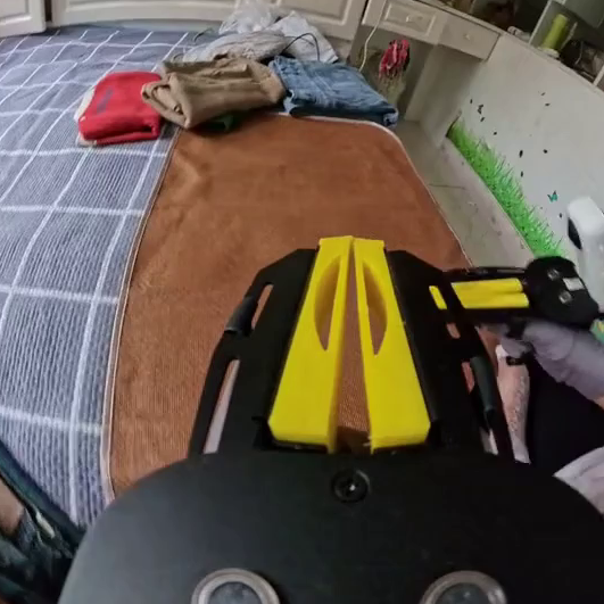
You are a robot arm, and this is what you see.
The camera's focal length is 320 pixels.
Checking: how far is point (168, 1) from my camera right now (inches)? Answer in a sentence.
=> From the lens, point (168, 1) is about 60.9 in away.
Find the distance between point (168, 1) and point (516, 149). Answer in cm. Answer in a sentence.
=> A string stretched from point (168, 1) to point (516, 149) would measure 311.0 cm.
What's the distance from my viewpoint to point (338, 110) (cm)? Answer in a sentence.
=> Along the camera's viewing axis, point (338, 110) is 139.8 cm out.
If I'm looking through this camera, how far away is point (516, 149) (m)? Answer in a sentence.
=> The distance between the lens and point (516, 149) is 2.154 m.
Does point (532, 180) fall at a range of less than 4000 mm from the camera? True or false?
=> true
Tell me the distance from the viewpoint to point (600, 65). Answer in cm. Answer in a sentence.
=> Point (600, 65) has a depth from the camera of 137.9 cm.
